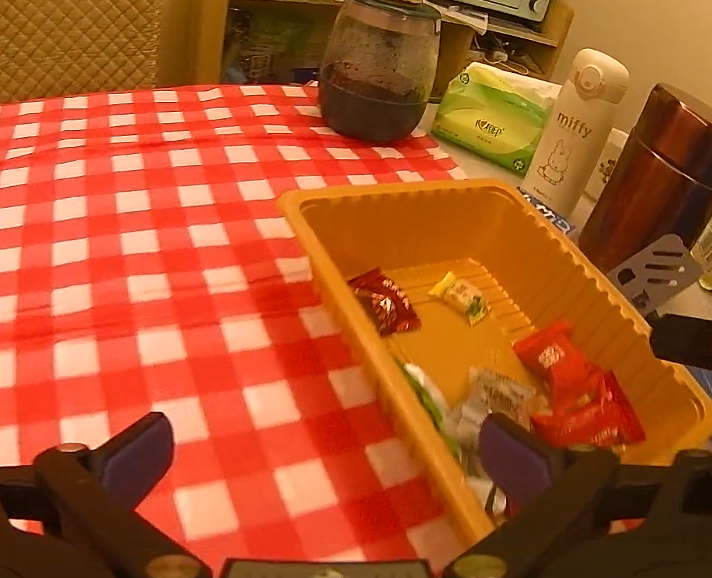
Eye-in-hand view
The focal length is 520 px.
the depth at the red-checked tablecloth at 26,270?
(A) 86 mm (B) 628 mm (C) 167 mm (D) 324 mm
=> (D)
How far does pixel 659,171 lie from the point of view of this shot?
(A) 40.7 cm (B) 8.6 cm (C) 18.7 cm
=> (A)
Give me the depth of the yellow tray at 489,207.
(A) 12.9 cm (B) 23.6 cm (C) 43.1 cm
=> (C)
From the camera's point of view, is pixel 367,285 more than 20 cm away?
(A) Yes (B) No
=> (A)
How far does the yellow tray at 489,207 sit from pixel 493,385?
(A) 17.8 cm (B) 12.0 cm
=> (A)
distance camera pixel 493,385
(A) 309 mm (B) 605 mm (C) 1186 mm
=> (A)
